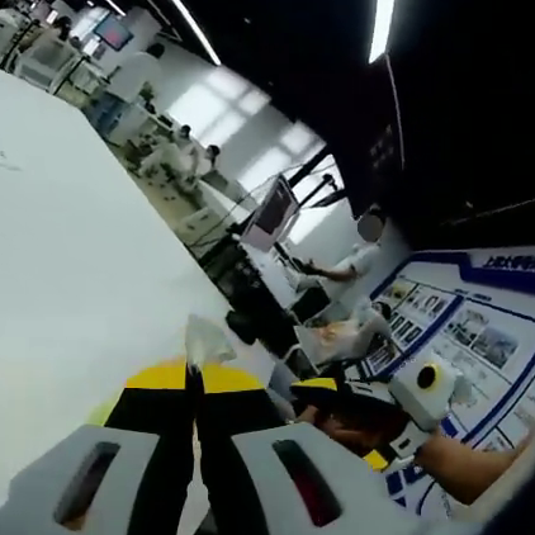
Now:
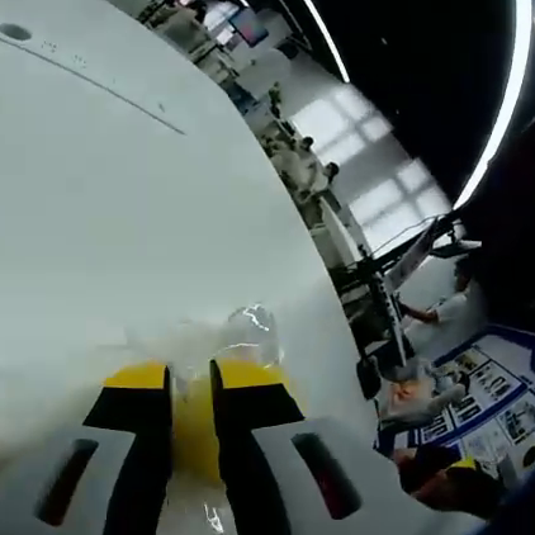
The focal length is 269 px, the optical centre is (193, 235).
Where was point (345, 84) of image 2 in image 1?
[217, 67]
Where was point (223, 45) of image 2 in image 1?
[90, 55]
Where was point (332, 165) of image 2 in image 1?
[212, 147]
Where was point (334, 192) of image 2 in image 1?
[220, 171]
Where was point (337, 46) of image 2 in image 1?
[205, 33]
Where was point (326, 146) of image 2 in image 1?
[206, 129]
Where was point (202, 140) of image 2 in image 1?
[37, 169]
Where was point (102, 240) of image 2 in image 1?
out of view
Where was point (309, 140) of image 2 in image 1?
[187, 127]
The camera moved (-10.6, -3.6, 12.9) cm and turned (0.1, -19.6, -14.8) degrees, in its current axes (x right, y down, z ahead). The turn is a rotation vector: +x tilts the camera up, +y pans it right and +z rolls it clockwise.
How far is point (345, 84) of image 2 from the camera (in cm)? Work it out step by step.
Same point in image 1: (217, 67)
Lens distortion: too large to triangulate
Estimated depth ≈ 426.5 cm
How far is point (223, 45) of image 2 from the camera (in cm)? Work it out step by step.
Same point in image 1: (90, 55)
Lens distortion: too large to triangulate
Estimated depth ≈ 289.8 cm
